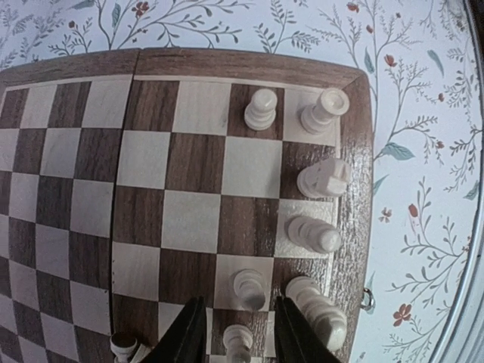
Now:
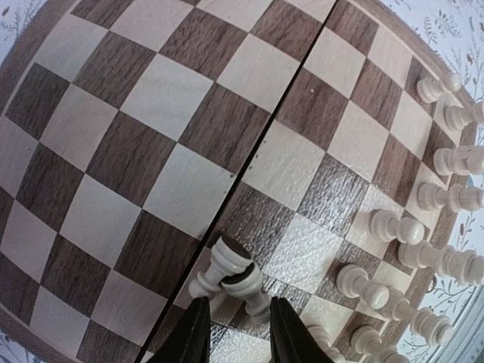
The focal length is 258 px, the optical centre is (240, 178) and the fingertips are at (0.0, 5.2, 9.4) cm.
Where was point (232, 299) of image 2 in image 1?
out of view
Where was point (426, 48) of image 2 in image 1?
[253, 59]
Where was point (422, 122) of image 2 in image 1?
[265, 155]
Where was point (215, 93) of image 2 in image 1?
[73, 238]
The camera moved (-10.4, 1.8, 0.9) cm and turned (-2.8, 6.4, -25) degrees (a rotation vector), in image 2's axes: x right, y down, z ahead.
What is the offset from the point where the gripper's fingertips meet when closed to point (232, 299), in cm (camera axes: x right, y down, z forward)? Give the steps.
In image 1: out of view, so can't triangulate
Estimated depth ≈ 10.5 cm
Right of the camera ≈ -0.3 cm
Down from the camera ≈ 5.4 cm
Offset = (right, down, depth) - fingertips = (-0.3, 5.4, 10.5) - (0.0, 5.2, 9.4) = (-0.3, 0.2, 1.1) cm
If I closed now, would that point be between the fingertips? maybe
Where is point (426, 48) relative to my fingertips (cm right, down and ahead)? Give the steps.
In image 1: (253, 59)
Lens distortion: too large to triangulate
Estimated depth ≈ 12.8 cm
Right of the camera ≈ 12.7 cm
Down from the camera ≈ -8.8 cm
Offset = (right, down, depth) - fingertips = (12.7, -8.8, 12.8) - (0.0, 5.2, 9.4) = (12.7, -14.0, 3.4) cm
If I closed now, would that point be between the fingertips? no
